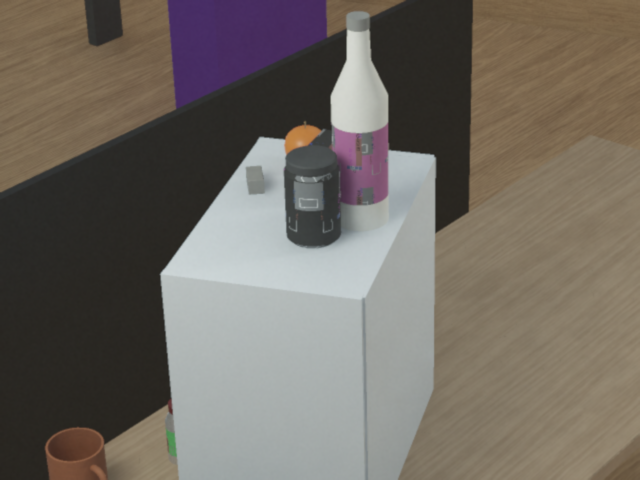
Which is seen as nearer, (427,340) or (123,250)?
(427,340)

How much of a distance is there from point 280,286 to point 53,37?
376.5 cm

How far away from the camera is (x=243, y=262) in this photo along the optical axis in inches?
84.42

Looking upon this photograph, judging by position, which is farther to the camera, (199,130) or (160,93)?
(160,93)

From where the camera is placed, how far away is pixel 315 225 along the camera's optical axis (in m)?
2.147

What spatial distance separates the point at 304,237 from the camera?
2158 mm

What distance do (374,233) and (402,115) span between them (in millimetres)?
1242

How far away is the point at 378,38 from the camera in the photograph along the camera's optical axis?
10.711ft

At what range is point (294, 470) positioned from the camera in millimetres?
2222

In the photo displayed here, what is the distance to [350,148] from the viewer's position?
215.0 centimetres

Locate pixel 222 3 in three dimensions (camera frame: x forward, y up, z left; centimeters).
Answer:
(456.8, 67.2, 27.7)

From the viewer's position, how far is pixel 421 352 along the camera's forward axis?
2.469 meters

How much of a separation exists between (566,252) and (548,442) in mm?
590

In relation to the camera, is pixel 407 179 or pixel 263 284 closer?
pixel 263 284

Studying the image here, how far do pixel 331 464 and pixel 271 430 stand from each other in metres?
0.094

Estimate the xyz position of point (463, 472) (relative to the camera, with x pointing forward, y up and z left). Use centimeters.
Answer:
(241.4, -34.9, -21.6)

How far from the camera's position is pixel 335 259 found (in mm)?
2144

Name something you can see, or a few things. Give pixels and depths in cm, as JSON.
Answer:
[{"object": "block", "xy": [255, 180], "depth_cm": 230.1}]
